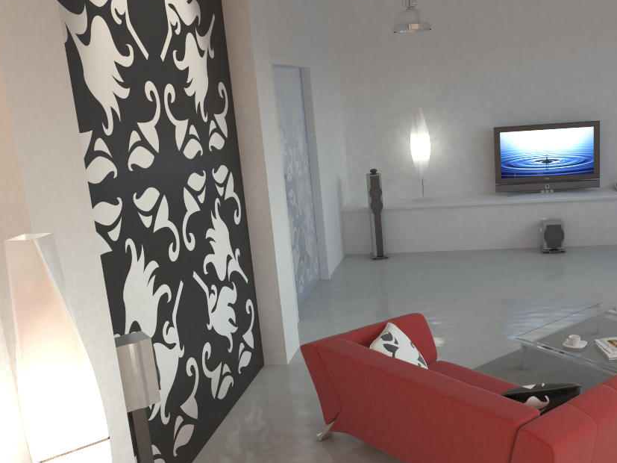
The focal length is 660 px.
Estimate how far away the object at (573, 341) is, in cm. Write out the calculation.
Edge pixels: (562, 343), (587, 343)
Physical size ≈ 17.3 cm
Size in pixels = 587 - 562 = 25 px
Distance = focal length · physical size / size in pixels = 660 · 17.3 / 25 = 456.7 cm
